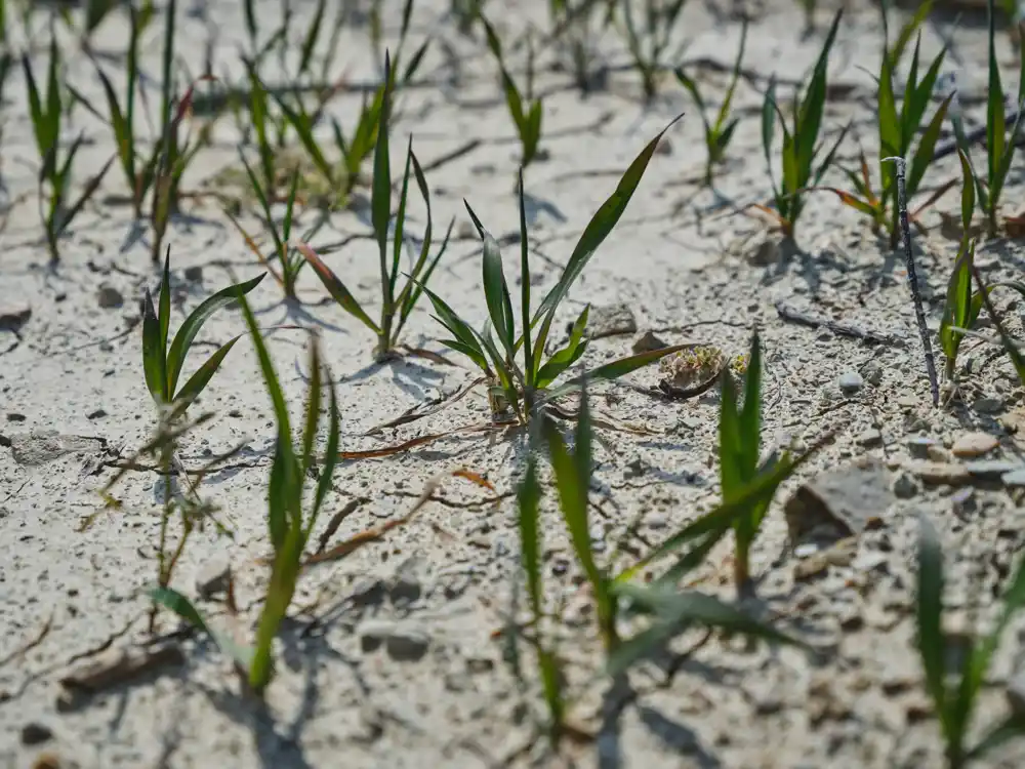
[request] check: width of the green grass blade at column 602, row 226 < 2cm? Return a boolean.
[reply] true
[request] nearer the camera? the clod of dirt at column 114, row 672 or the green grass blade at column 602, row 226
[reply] The clod of dirt sits closer.
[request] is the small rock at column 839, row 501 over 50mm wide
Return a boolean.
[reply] false
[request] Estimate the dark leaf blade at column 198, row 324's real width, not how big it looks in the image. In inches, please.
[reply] I'd estimate 0.3in.
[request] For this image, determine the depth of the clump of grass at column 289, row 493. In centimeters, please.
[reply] I'd estimate 59.3cm.
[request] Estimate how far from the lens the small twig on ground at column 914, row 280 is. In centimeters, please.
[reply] Roughly 70.7cm from the viewpoint.
